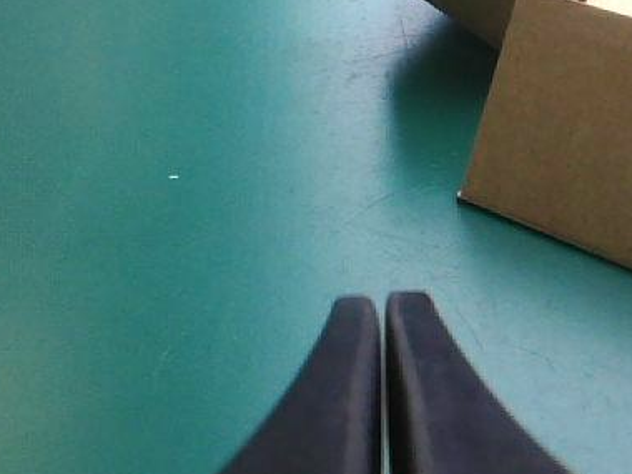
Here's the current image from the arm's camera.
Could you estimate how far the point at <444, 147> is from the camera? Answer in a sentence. The point at <444, 147> sits about 396 millimetres away.
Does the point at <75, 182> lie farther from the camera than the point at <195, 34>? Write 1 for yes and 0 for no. 0
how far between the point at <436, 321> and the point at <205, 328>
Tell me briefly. Around 232 millimetres.
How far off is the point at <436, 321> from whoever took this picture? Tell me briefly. 104 millimetres.
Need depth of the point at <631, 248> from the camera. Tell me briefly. Around 337 millimetres.
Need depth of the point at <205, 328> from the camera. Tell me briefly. Around 327 millimetres.
